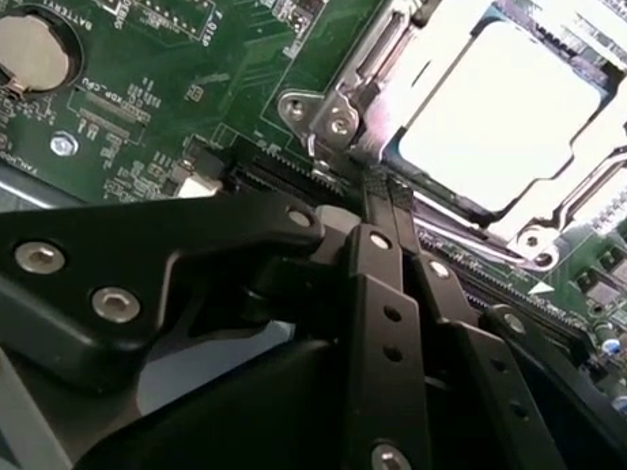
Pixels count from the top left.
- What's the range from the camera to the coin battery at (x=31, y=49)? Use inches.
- It's roughly 5.6 in from the lens.
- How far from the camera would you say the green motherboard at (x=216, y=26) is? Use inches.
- That's 5.6 in.
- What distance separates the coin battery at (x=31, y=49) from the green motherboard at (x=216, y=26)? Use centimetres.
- About 4.8 cm.
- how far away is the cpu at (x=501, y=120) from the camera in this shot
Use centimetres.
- That's 14.1 cm.
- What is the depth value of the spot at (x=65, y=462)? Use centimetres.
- Estimated at 6.3 cm.
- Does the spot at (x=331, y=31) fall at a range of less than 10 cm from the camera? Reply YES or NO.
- NO
